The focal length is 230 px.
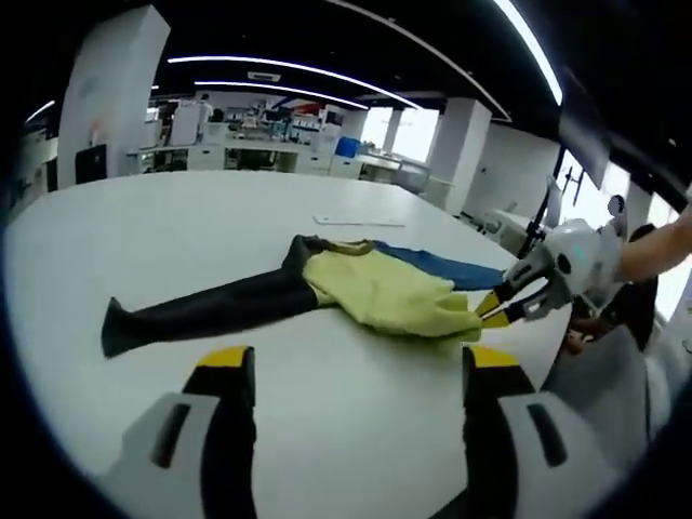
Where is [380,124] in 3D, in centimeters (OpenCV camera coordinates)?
(72.3, -390.1, 607.7)

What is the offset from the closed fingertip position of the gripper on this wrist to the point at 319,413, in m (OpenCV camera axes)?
(-0.032, 0.101, 0.052)

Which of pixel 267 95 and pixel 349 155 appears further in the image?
pixel 267 95

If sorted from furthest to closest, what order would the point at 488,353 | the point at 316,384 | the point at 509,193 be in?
the point at 509,193
the point at 316,384
the point at 488,353

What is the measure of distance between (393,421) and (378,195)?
95.3 cm

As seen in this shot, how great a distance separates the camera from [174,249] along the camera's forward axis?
0.322 meters

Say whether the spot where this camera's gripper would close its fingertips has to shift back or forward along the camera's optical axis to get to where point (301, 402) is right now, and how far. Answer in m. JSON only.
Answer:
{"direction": "forward", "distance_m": 0.058}

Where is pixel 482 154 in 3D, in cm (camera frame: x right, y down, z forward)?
(298.7, -236.0, 440.5)

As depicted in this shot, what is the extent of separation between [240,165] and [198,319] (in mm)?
3271

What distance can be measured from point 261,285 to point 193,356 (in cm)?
13.2

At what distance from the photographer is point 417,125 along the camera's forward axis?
5.290 metres

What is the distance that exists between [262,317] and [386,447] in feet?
0.670

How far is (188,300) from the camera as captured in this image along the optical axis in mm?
234

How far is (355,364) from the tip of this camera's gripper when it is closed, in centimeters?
13.8

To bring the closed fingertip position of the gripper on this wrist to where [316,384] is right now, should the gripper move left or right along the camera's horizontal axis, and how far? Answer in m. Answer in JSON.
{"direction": "left", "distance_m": 0.038}

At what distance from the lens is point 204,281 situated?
28.4 cm

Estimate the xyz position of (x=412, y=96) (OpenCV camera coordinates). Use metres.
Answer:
(1.385, -3.864, 4.508)

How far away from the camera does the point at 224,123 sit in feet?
5.717

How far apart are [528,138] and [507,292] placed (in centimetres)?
541.6

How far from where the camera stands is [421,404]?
203 millimetres

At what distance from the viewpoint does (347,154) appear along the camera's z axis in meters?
2.671

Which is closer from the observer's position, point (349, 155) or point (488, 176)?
point (349, 155)

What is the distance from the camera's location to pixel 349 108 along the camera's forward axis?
6.332 metres

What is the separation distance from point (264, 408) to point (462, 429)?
20.9 cm

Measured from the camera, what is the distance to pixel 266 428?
147 mm

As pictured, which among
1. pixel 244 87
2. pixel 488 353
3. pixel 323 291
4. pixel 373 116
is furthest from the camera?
pixel 373 116

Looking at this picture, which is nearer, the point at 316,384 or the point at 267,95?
the point at 316,384
